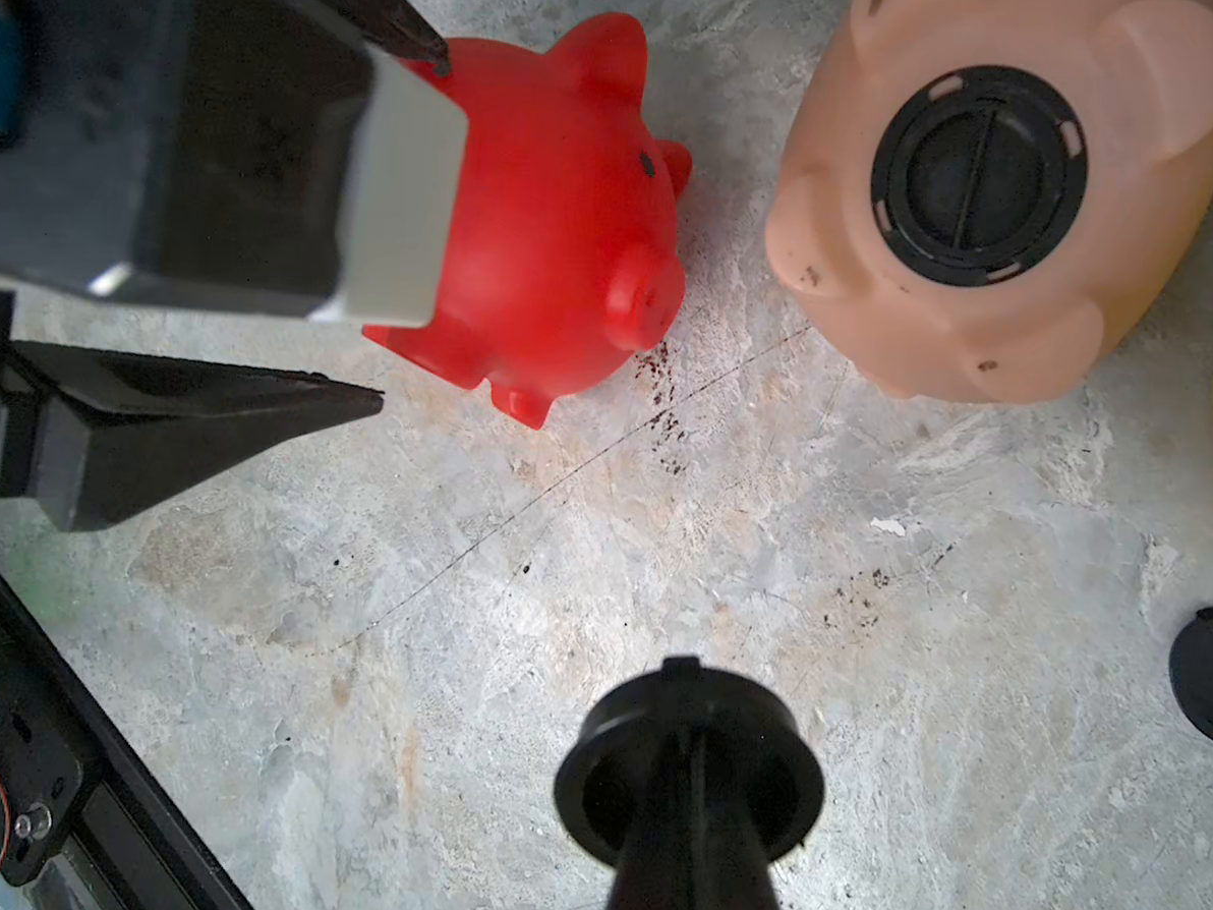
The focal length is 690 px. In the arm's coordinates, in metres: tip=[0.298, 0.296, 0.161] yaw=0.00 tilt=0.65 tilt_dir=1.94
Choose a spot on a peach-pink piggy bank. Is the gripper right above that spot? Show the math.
Peach-pink piggy bank: at (1017, 120)
Spot straight below the gripper: (796, 605)
Error right in the picture ≈ 0.059 m
Error up in the picture ≈ 0.112 m
Picture right, in the arm's axes = (cos(yaw), sin(yaw)) = (cos(0.00), sin(0.00)) = (1.000, 0.000)
Picture up, in the arm's axes = (-sin(yaw), cos(yaw)) = (0.000, 1.000)
Move = error right * picture right + error up * picture up = 0.059 * (1.000, 0.000) + 0.112 * (0.000, 1.000) = (0.059, 0.112) m
New position = tip + move = (0.298, 0.296) + (0.059, 0.112) = (0.357, 0.408) m
Distance to move = sqrt(0.059^2 + 0.112^2) = 0.127 m
Lined up (within 0.02 m)? 0.127 >= 0.02, so no
